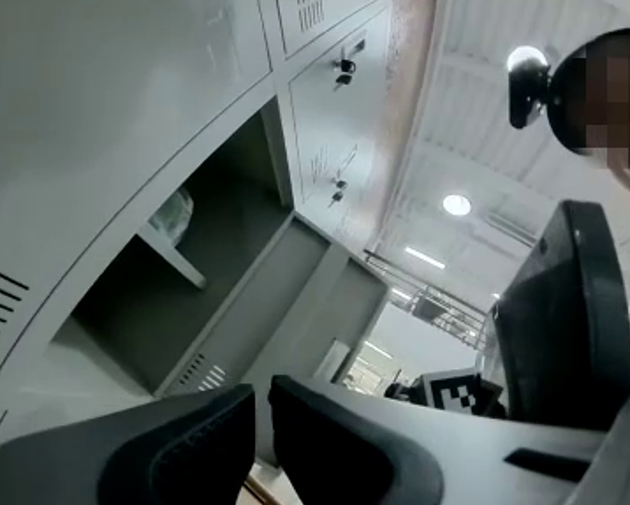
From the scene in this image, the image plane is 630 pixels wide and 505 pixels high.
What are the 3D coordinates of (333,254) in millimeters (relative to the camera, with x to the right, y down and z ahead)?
(36, 3, 520)

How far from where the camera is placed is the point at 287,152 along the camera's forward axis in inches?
15.47

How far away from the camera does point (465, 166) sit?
13.898ft

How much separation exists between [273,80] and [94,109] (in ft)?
0.702

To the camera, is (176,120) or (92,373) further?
(92,373)

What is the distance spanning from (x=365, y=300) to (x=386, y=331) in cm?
484.3

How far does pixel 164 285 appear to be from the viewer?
45.1cm

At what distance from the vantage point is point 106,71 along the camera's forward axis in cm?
12.1

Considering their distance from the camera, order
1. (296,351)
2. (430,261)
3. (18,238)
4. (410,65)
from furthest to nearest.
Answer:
(430,261)
(410,65)
(296,351)
(18,238)

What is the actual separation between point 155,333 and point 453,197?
4.973 metres

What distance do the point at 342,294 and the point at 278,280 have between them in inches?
5.05

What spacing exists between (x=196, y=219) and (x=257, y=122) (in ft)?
0.889

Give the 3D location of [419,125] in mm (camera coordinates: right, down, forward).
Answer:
(1737, -2026, 4042)

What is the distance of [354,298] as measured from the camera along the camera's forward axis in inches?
20.57

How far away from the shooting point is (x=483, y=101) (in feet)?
11.004

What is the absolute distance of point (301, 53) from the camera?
30.4 cm

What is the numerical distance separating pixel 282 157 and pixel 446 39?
13.578ft

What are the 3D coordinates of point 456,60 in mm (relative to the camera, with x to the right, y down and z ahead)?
(2057, -2617, 3107)

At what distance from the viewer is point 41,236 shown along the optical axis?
125 millimetres

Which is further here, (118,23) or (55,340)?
(55,340)

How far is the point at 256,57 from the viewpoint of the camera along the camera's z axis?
0.239 m

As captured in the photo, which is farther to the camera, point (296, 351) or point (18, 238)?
point (296, 351)

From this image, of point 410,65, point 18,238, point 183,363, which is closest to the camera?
point 18,238
